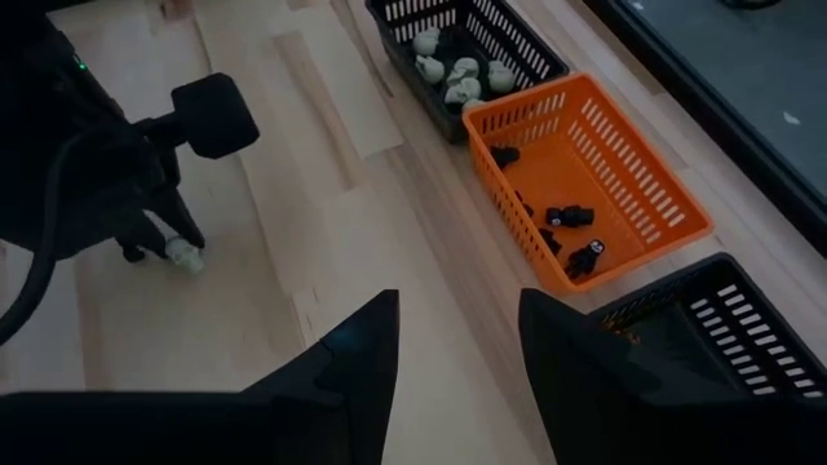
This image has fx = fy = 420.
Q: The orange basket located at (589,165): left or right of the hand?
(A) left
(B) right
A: (B) right
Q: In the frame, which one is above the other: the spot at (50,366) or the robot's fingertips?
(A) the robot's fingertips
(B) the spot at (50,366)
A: (A) the robot's fingertips
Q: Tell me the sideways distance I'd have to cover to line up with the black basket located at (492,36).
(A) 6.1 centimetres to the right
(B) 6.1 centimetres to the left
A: (A) 6.1 centimetres to the right
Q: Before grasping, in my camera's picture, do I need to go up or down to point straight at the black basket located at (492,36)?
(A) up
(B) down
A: (A) up
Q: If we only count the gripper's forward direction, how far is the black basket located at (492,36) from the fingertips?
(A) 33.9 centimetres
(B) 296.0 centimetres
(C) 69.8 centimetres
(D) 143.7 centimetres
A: (A) 33.9 centimetres
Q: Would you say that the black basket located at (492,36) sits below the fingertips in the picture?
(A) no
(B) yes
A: (A) no
